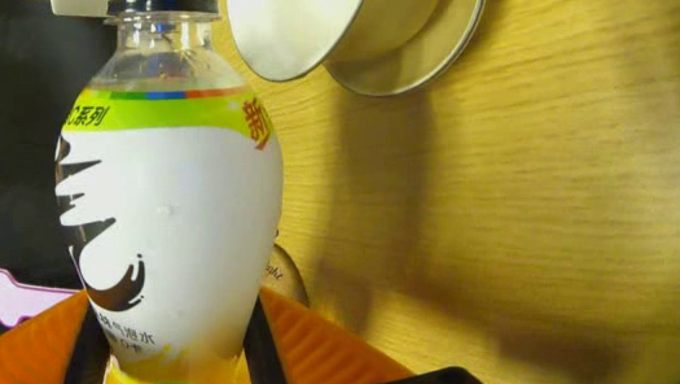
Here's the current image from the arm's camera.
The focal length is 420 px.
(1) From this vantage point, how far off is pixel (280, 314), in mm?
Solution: 129 millimeters
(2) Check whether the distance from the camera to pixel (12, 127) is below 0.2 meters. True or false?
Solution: False
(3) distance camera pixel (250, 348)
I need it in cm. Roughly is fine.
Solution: 12 centimeters
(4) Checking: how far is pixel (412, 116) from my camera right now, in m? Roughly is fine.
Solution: 0.16 meters
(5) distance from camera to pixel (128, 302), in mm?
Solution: 91 millimeters
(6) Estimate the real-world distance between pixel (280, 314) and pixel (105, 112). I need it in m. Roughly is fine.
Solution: 0.09 meters
